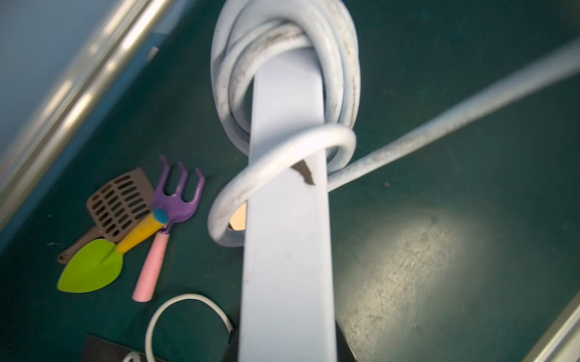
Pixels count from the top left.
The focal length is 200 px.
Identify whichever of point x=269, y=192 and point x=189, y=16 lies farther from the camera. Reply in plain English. Point x=189, y=16 is further.
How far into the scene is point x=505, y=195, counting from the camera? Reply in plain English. That's 29.3 centimeters.
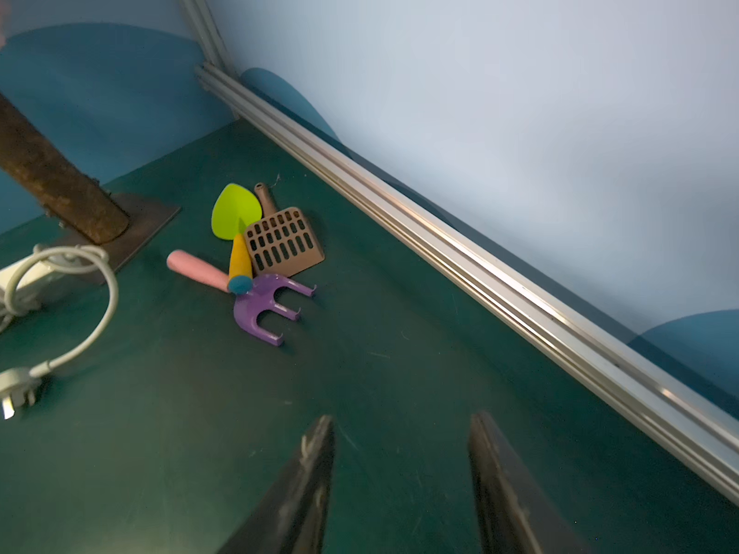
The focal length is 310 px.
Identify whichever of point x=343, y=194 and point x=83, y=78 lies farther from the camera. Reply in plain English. Point x=83, y=78 is further.
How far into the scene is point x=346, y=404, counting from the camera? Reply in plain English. That's 31.4 centimeters.
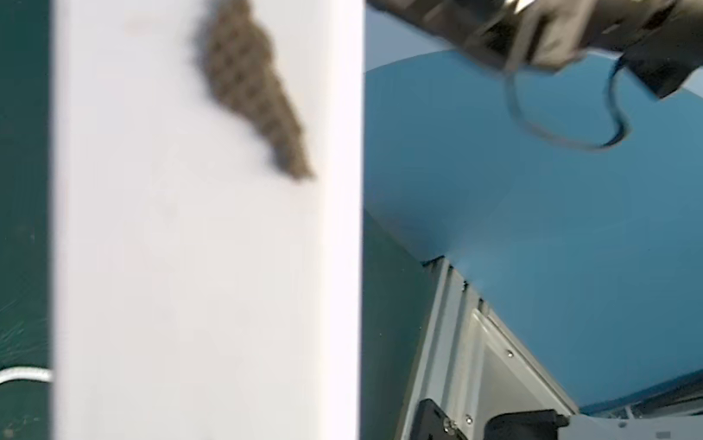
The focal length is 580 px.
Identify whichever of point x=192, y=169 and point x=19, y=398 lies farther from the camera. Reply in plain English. Point x=19, y=398 is further.
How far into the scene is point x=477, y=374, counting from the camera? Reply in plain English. That's 74.3 centimeters.
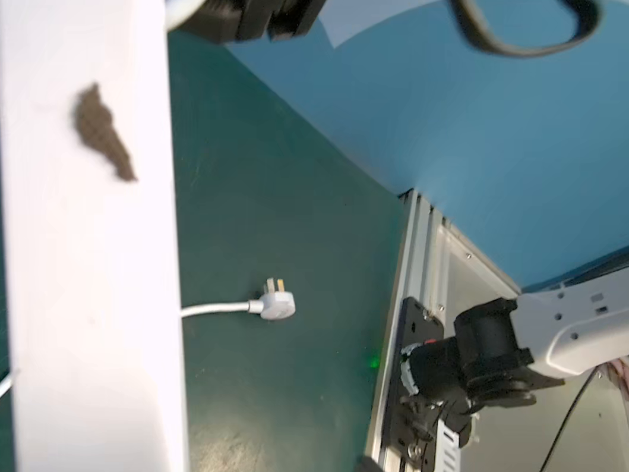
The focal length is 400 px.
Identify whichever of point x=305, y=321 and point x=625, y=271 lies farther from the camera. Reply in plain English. Point x=305, y=321 is further.
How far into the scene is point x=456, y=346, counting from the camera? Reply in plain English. That's 46.8 centimeters.
